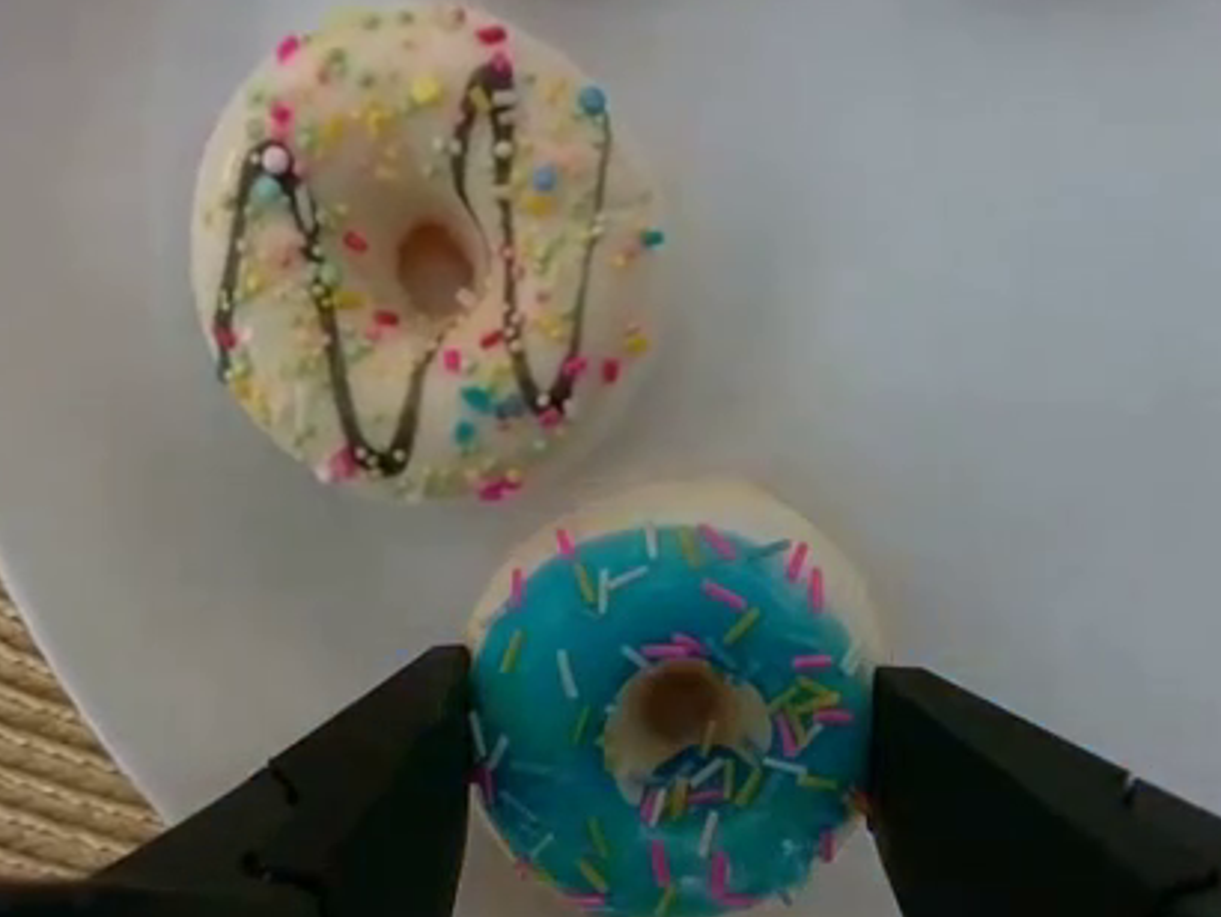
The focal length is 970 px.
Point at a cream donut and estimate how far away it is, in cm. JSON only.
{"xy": [424, 236], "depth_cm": 9.5}
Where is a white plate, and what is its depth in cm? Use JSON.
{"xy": [1100, 299], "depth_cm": 10.8}
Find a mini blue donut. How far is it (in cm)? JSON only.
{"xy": [671, 623], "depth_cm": 9.4}
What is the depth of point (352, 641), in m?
0.10
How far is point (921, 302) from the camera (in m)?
0.11
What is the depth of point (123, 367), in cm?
9.7
